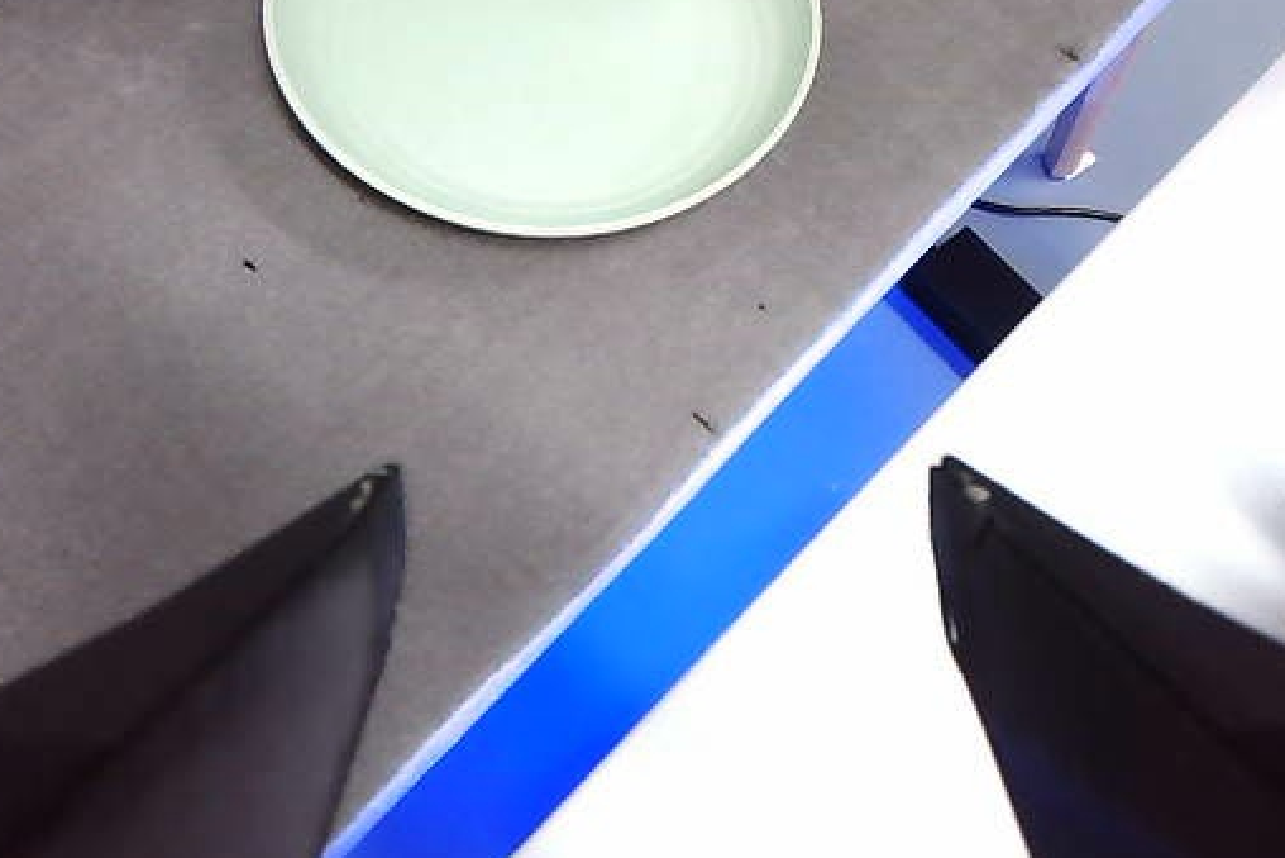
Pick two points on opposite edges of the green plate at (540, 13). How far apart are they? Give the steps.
Physical size ≈ 19.9 cm
Edges: (264, 21), (818, 21)
Size in the image = 818 - 264 = 554 px
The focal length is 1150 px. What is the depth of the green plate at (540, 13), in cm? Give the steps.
Distance = focal length × physical size / size in the image = 1150 × 19.9 / 554 = 41.3 cm
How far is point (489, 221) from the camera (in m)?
0.382
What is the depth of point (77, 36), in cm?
42.1
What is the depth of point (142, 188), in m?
0.395
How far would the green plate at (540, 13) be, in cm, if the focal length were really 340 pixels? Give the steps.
Distance = focal length × physical size / size in the image = 340 × 19.9 / 554 = 12.2 cm
